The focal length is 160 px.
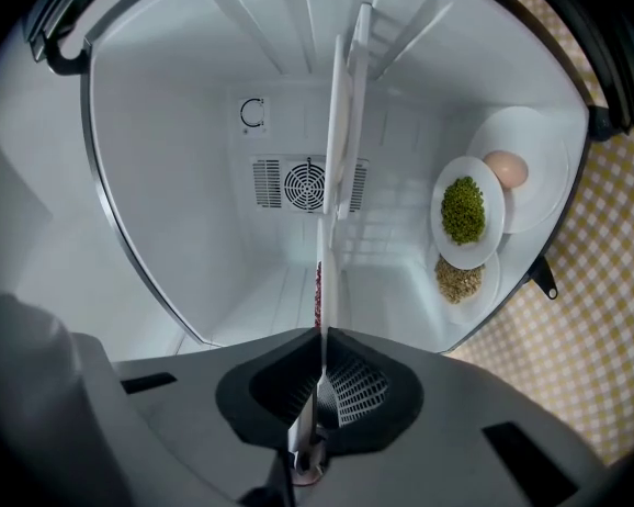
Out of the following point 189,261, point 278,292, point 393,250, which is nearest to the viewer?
point 189,261

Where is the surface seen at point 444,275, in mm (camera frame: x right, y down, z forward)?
(205, 37, 225)

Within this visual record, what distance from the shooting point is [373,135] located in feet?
0.701

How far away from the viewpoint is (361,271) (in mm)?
359

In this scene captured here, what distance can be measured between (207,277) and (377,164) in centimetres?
32.2

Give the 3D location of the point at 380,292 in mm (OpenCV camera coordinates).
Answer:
(126, 79, 315)

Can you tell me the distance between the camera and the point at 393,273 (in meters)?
0.354

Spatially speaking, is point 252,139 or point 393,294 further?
point 393,294

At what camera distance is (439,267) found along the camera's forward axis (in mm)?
240

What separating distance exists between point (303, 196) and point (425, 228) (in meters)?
0.246

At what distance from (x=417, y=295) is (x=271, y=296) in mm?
290

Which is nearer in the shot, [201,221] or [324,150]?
[201,221]

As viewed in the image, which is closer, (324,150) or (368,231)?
(324,150)

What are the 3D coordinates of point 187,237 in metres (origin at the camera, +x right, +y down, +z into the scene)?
(-0.165, -0.019, 0.181)

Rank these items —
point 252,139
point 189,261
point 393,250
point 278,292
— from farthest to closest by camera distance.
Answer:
point 393,250, point 278,292, point 252,139, point 189,261

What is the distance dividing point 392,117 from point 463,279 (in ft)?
0.855

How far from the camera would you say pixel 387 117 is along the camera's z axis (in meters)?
0.194

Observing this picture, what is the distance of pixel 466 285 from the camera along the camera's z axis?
181 mm

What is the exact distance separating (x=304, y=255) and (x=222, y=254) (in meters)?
0.168

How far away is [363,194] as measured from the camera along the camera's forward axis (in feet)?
0.905

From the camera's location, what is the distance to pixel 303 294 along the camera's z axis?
1.005 ft

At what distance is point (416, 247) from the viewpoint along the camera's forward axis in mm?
326

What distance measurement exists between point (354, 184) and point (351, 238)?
111 millimetres
